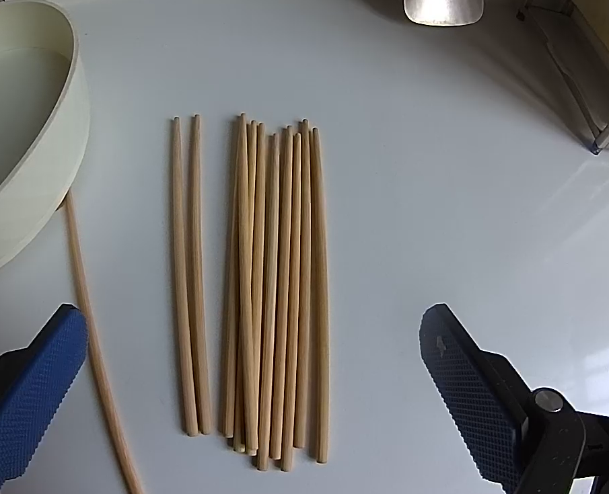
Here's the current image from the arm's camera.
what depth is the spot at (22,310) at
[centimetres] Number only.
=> 23.9
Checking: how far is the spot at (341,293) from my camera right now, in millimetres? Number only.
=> 266
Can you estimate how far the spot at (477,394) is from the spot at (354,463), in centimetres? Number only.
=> 17.2
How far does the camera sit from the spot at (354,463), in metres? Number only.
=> 0.224
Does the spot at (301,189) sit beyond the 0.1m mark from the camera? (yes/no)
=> yes
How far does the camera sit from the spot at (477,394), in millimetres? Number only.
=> 82
